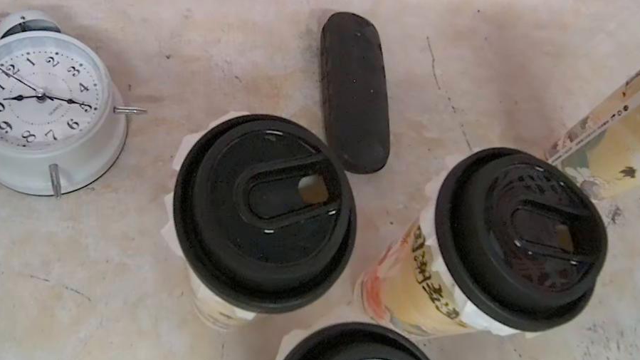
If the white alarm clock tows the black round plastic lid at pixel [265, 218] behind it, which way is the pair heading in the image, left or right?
Left.

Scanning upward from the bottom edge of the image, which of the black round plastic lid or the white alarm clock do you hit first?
The black round plastic lid.

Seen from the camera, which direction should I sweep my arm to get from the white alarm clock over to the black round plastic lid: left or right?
Right.

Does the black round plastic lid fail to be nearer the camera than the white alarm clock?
No.

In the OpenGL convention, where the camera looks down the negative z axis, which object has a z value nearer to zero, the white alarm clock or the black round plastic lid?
The black round plastic lid.

